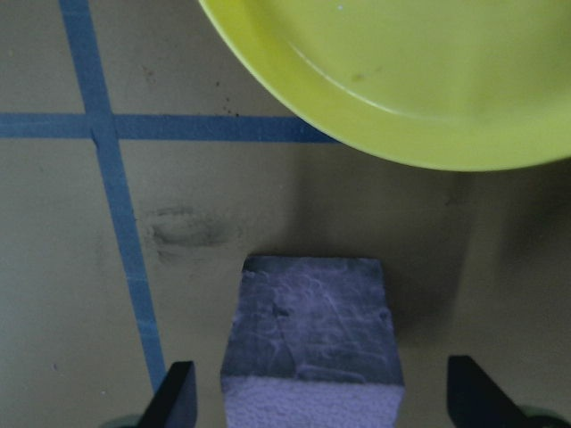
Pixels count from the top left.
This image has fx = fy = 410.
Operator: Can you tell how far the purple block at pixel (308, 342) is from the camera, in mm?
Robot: Around 142 mm.
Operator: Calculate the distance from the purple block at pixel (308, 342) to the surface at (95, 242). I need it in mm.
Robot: Estimated: 108 mm.
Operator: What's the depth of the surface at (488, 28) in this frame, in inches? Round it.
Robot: The camera is 5 in from the surface at (488, 28).
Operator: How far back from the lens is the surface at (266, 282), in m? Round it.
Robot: The depth is 0.17 m.
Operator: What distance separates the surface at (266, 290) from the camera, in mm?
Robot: Its depth is about 164 mm.
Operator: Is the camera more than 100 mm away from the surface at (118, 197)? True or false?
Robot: true
